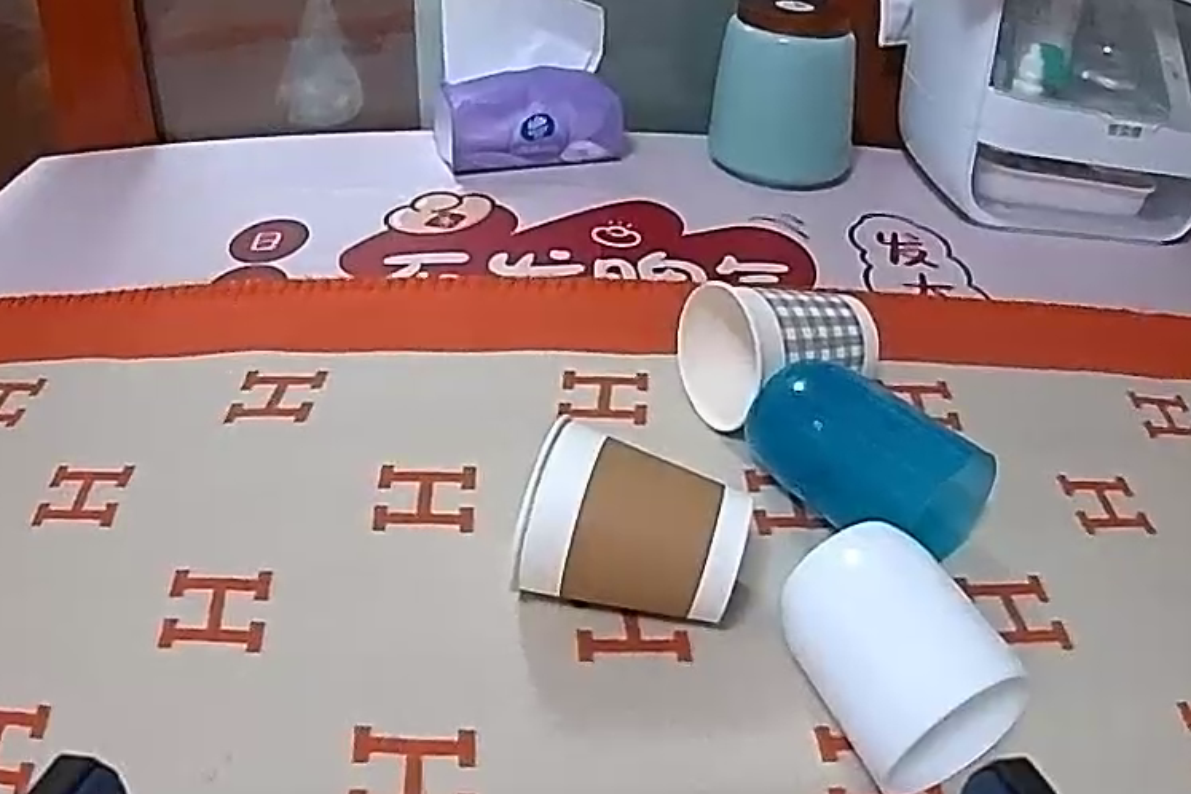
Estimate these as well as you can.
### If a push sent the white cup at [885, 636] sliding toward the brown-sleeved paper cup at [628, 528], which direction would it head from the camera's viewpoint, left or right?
Left.

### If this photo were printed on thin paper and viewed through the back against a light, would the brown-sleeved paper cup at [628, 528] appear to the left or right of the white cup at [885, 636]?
Right.

